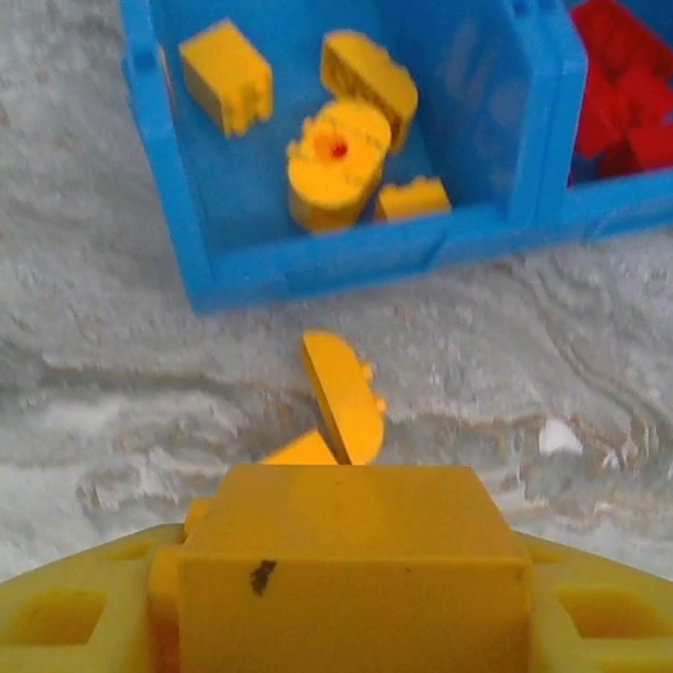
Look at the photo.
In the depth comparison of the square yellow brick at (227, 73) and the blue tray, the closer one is the blue tray.
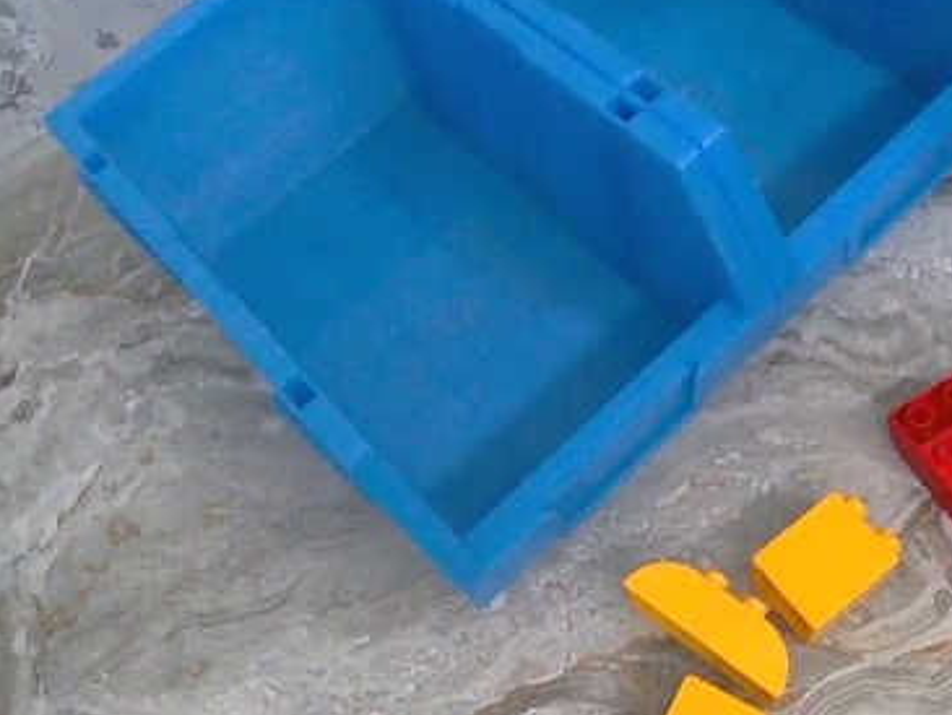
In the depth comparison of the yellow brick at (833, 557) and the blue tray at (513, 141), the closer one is the yellow brick.
